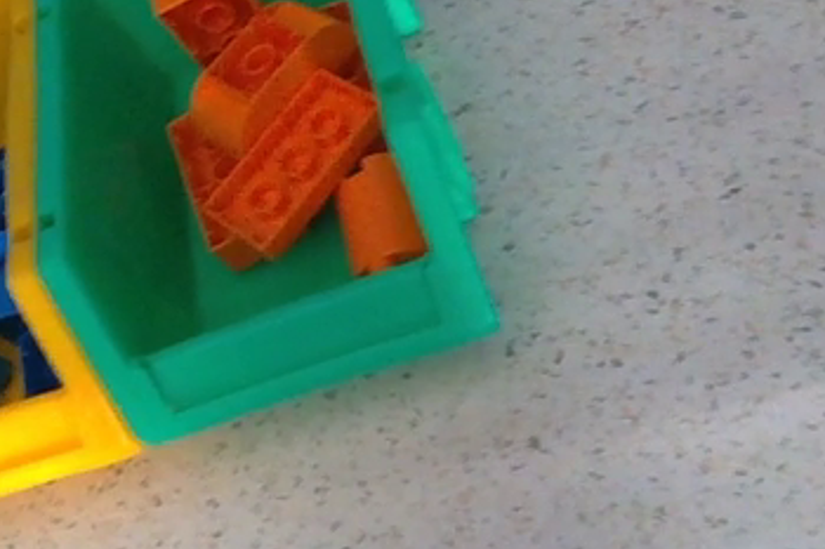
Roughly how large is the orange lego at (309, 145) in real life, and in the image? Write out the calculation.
Real size ≈ 6.2 cm
Edge pixels: (241, 234), (354, 89)
Size in pixels = √((354 - 241)² + (234 - 89)²) = 184 px
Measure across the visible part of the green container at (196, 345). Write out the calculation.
Real size ≈ 12.3 cm
Edge pixels: (39, 197), (420, 72)
Size in pixels = √((420 - 39)² + (197 - 72)²) = 401 px
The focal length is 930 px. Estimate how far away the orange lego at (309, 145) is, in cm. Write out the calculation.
Depth = focal length · real size / size in pixels = 930 · 6.2 / 184 = 31.3 cm
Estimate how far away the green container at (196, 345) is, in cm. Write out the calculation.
Depth = focal length · real size / size in pixels = 930 · 12.3 / 401 = 28.5 cm
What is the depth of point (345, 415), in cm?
30.5
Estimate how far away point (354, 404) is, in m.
0.306
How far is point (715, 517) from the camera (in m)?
0.255
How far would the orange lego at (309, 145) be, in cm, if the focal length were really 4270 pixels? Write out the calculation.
Depth = focal length · real size / size in pixels = 4270 · 6.2 / 184 = 143.9 cm
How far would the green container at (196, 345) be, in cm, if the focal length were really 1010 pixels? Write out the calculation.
Depth = focal length · real size / size in pixels = 1010 · 12.3 / 401 = 31.0 cm
